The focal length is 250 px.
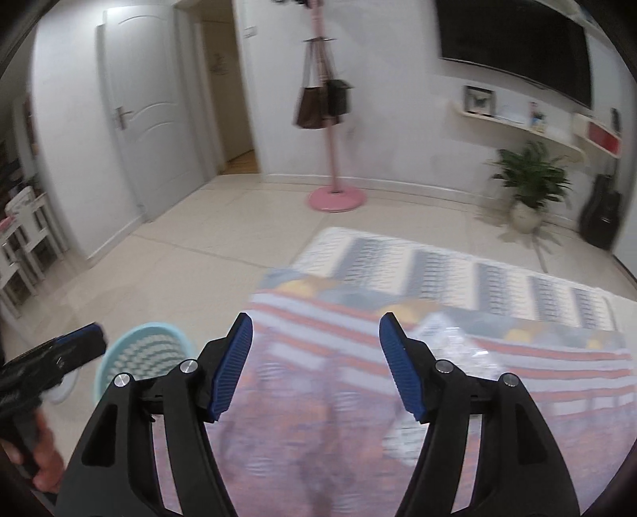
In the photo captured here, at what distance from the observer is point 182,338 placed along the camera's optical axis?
397 millimetres

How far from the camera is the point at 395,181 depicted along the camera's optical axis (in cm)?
152.2

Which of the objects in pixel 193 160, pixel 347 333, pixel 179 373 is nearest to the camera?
pixel 179 373

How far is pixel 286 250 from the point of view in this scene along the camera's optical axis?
45.50 inches

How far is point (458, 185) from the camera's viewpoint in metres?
1.35

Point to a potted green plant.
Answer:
(530, 187)

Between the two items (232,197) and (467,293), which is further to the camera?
(232,197)

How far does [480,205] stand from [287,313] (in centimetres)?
155.5

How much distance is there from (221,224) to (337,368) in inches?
54.32

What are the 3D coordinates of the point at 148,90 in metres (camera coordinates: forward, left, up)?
(1.267, 1.371, 1.359)

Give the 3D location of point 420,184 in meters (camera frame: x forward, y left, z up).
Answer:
(1.462, -0.669, 0.485)

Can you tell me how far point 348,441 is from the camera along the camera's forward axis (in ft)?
0.66

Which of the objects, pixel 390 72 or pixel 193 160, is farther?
pixel 193 160

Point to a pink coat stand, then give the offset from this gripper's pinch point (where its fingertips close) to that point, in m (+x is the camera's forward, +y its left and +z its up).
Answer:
(335, 159), offset (1.235, -0.097, 0.617)

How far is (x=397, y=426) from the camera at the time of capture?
20.6cm

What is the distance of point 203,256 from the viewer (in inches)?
46.99

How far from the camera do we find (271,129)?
1619 mm

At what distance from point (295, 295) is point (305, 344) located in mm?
91

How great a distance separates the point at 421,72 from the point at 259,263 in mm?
1383
